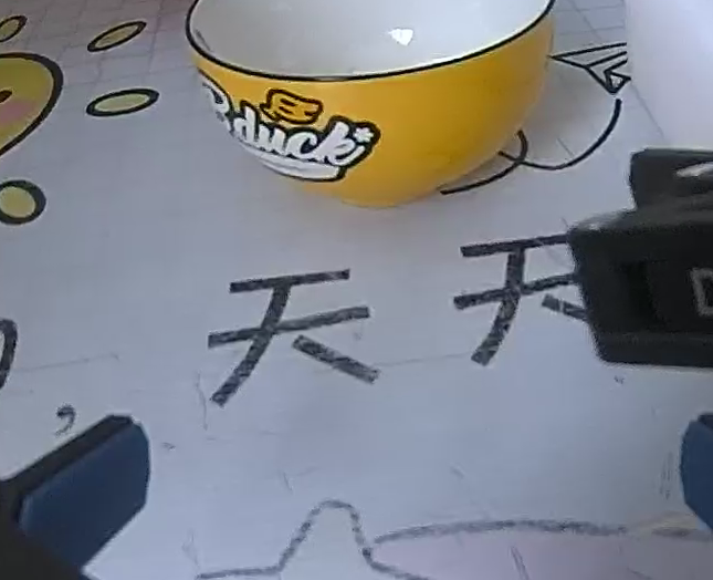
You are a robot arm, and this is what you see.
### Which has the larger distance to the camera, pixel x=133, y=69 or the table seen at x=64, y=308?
pixel x=133, y=69

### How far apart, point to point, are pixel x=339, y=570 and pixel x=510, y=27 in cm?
17.5

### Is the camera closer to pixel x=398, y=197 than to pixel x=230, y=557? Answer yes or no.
no

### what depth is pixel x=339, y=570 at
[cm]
17.6

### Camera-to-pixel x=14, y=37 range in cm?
40.3

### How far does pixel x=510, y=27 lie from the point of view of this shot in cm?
25.2

